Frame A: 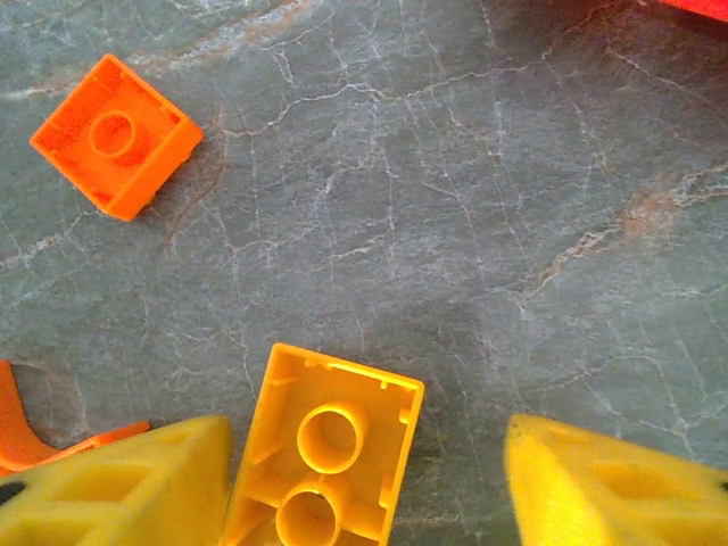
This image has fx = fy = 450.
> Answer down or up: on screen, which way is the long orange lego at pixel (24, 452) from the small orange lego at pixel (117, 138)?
down
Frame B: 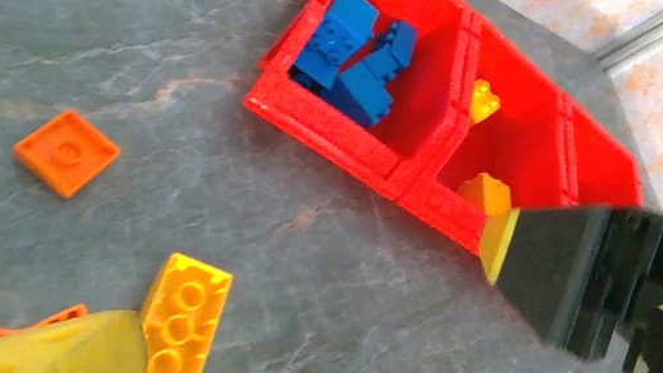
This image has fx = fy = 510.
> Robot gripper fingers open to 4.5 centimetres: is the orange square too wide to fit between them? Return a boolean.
false
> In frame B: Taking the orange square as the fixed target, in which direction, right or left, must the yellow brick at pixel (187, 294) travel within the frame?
left
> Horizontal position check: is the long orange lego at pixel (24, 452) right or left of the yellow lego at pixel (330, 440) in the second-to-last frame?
left
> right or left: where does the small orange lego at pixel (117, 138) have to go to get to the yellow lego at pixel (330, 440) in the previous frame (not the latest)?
right
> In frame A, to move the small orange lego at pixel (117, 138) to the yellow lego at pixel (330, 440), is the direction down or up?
down
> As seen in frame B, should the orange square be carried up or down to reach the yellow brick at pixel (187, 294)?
down
